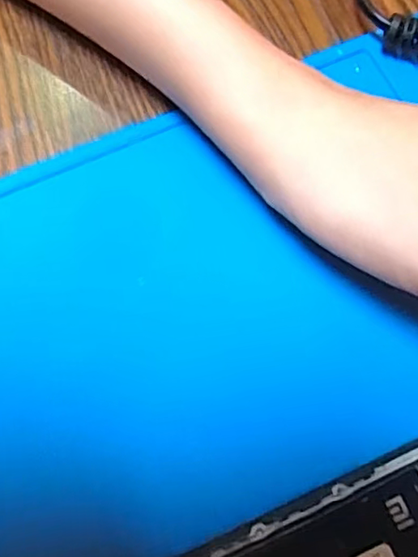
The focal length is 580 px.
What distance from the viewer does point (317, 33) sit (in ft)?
0.736

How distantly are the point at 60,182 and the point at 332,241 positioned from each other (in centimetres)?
9.9

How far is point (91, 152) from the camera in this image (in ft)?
0.660

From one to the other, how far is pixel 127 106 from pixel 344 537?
0.153 m

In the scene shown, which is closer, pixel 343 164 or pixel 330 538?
pixel 343 164

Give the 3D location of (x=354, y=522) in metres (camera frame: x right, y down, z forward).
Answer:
(0.040, 0.066, 0.180)

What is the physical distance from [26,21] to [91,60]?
35 mm

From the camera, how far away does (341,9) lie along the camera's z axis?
8.74 inches

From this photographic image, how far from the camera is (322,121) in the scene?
0.519 ft

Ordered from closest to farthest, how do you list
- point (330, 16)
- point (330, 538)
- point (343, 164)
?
point (343, 164), point (330, 538), point (330, 16)

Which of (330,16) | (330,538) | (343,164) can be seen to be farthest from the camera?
(330,16)

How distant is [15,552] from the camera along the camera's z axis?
0.177 meters

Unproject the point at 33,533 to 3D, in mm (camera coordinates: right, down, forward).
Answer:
(-52, 72, 180)

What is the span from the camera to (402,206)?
14.8cm

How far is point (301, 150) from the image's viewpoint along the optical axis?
158 mm

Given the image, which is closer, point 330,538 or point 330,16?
point 330,538

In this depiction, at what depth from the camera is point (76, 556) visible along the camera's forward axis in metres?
0.179

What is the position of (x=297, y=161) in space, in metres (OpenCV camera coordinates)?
(0.024, -0.033, 0.158)

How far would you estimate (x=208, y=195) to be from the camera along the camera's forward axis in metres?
0.204

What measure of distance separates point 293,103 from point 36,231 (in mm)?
101

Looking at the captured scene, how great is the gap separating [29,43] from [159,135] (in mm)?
68
